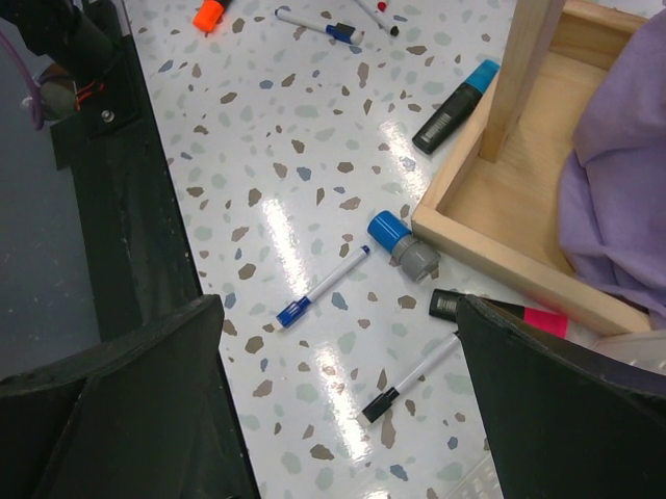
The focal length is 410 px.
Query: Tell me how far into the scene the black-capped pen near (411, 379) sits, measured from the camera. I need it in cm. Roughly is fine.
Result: 34 centimeters
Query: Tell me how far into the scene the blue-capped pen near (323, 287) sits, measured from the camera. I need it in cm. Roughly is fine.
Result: 37 centimeters
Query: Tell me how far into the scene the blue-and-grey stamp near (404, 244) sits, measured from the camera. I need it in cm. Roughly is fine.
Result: 35 centimeters
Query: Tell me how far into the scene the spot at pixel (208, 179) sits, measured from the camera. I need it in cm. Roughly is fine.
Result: 43 centimeters
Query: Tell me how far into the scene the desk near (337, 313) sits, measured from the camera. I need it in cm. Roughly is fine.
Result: 37 centimeters
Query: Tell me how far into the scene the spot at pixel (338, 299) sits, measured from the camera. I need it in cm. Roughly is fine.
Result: 37 centimeters
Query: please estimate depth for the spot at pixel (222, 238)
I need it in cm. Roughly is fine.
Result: 41 centimeters
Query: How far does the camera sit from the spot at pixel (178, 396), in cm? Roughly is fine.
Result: 11 centimeters
